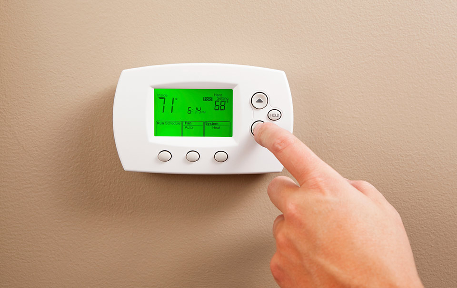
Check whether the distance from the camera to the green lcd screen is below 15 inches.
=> yes
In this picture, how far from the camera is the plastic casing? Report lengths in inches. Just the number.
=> 11.2
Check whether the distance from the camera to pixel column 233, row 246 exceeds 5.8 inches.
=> yes
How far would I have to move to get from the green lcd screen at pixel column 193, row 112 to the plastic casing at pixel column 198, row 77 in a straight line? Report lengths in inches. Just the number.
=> 1.1
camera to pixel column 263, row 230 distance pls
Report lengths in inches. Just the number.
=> 12.3
